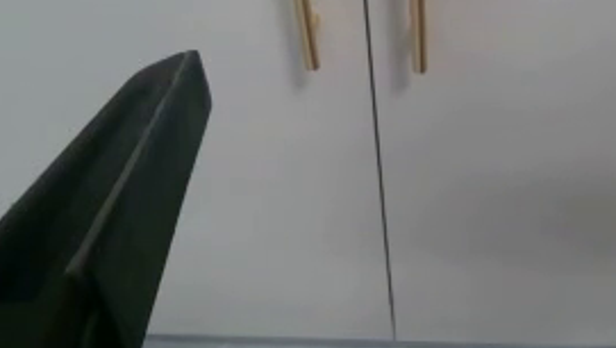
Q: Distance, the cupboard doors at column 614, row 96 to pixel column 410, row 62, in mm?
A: 169 millimeters
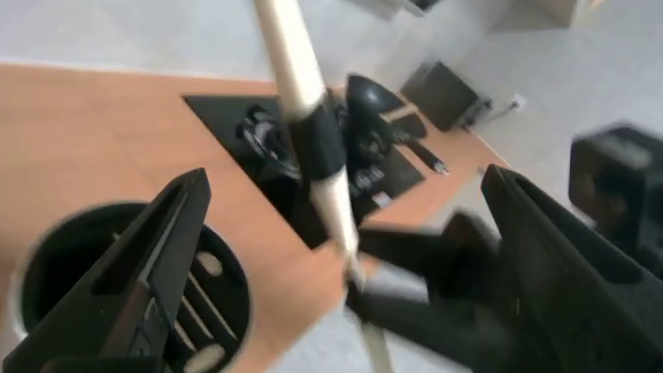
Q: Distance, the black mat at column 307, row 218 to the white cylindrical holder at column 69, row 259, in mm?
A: 535 millimeters
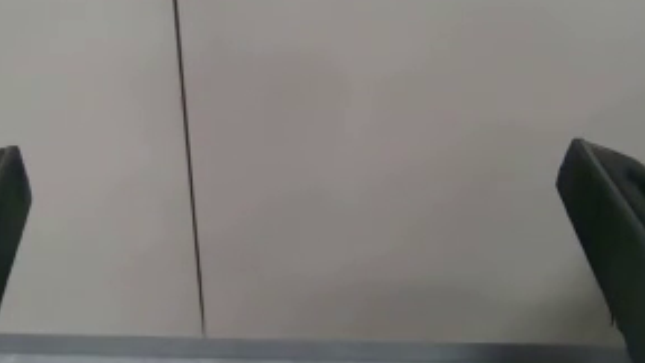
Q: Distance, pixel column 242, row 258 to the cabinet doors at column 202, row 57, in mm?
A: 225 millimeters
